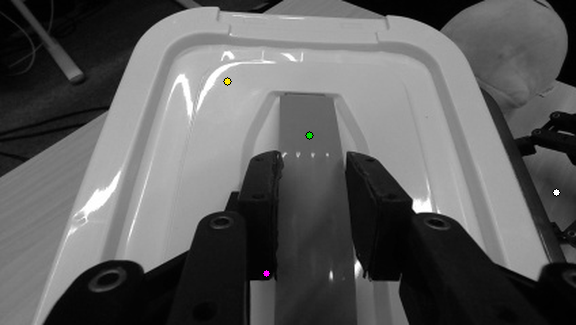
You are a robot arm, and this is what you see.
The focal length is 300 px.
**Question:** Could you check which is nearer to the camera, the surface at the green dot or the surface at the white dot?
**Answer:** The surface at the green dot

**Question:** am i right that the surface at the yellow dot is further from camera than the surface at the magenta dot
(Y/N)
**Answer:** Y

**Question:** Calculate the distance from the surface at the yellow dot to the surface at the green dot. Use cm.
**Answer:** 6.3 cm

